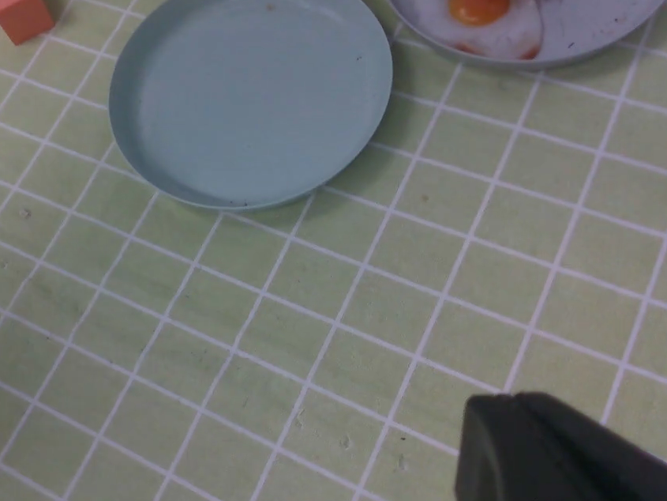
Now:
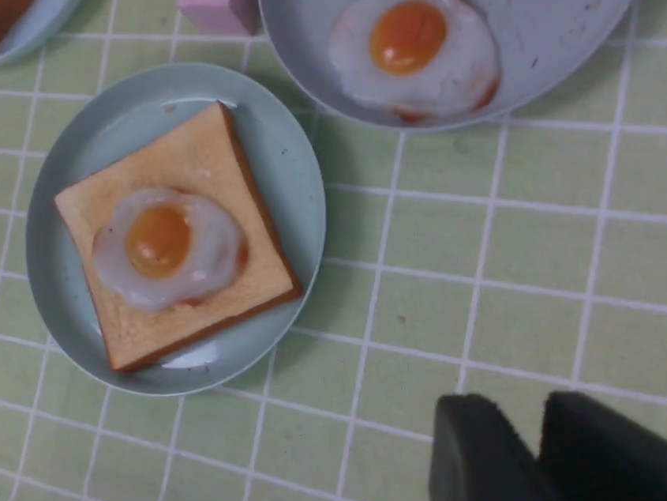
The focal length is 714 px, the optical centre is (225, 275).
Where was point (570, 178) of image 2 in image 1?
[580, 124]
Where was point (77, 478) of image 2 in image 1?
[98, 271]
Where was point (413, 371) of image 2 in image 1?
[424, 238]
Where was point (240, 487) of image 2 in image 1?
[250, 302]
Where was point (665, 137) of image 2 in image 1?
[655, 111]
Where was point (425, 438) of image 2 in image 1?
[422, 289]
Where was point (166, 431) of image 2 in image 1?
[193, 248]
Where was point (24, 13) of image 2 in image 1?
out of view
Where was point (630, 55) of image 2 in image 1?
[641, 52]
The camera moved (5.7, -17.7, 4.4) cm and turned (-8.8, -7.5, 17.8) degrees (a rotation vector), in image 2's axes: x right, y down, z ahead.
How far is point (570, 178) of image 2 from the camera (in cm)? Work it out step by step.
Match in image 1: (580, 124)
Lens distortion: small
Without the rotation = (580, 124) rotated by (8.8, 7.5, -17.8) degrees = (638, -144)
Parallax in y = -144 - 178 = -322 px
Pixels from centre = -144 - 275 = -419 px
Depth = (focal length · move down - pixels from centre · move ahead) / parallax = (714 · (-17.7) - (-419) · 4.4) / (-322) = (-12637.8 - (-1843.6)) / (-322) = -10794.2 / (-322) = 33.5 cm
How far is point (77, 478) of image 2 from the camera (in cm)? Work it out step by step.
Match in image 1: (98, 271)
Lens distortion: small
Without the rotation = (98, 271) rotated by (8.8, 7.5, -17.8) degrees = (179, 188)
Parallax in y = 188 - 478 = -290 px
Pixels from centre = 188 - 275 = -87 px
Depth = (focal length · move down - pixels from centre · move ahead) / parallax = (714 · (-17.7) - (-87) · 4.4) / (-290) = (-12637.8 - (-382.8)) / (-290) = -12255 / (-290) = 42.3 cm
